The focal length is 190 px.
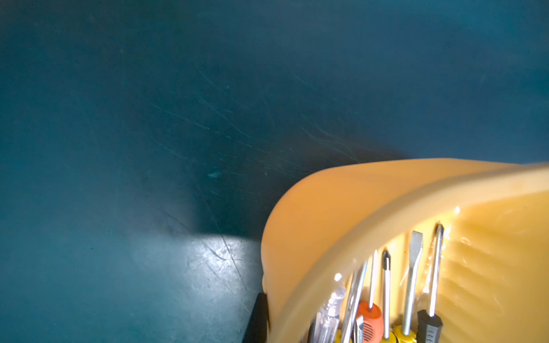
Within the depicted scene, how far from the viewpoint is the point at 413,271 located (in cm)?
13.0

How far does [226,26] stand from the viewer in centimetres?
8.3

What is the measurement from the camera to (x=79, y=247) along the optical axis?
95 mm

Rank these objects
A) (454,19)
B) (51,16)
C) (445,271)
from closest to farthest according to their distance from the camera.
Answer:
(51,16), (454,19), (445,271)

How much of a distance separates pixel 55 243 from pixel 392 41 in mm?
193

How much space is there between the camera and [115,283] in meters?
0.104

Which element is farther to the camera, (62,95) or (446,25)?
(446,25)

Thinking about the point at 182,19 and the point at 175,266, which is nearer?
the point at 182,19

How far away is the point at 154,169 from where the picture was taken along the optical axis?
0.093m

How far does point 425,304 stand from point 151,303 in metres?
0.184

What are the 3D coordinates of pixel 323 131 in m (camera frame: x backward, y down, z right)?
(-0.105, -0.021, 0.027)

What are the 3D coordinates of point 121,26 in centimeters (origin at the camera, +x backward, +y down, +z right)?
(-7.6, -5.5, -6.0)

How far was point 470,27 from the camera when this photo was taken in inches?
4.17

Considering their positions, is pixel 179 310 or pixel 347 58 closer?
pixel 347 58

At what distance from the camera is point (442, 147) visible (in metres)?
0.125

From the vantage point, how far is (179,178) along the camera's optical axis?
0.316 feet

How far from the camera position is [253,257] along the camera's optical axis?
11.9 centimetres

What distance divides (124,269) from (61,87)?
8.5 centimetres

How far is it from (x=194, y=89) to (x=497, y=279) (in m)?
0.196

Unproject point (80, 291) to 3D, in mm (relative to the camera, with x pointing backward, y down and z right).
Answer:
(-102, 59, -103)

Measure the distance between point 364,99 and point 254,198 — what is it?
0.079 meters

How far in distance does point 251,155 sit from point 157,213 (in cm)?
5.6

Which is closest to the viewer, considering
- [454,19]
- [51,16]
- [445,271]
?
[51,16]
